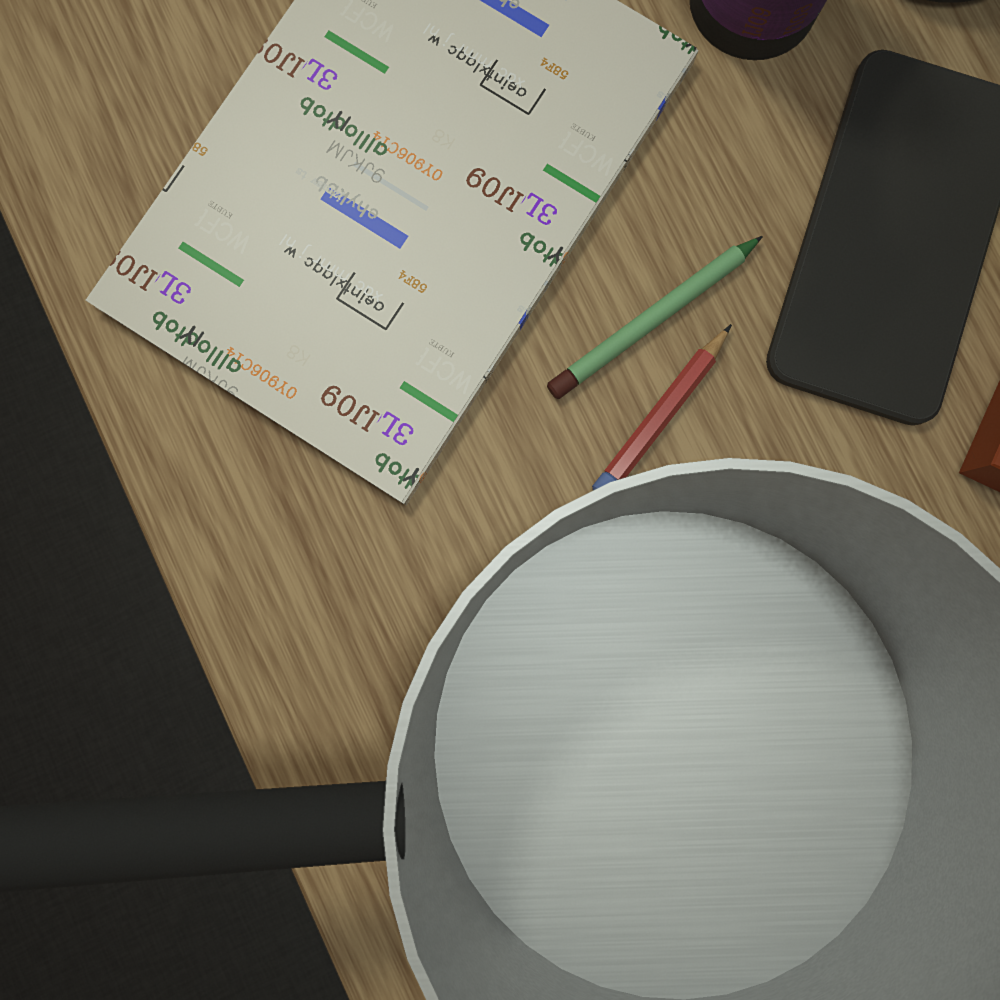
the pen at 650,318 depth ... 0.376 metres.
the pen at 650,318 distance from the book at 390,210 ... 0.115 metres.
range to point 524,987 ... 0.319 metres.
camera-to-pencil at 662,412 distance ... 0.373 metres.
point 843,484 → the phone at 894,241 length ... 0.168 metres.
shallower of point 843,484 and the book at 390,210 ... Point 843,484.
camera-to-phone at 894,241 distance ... 0.379 metres.
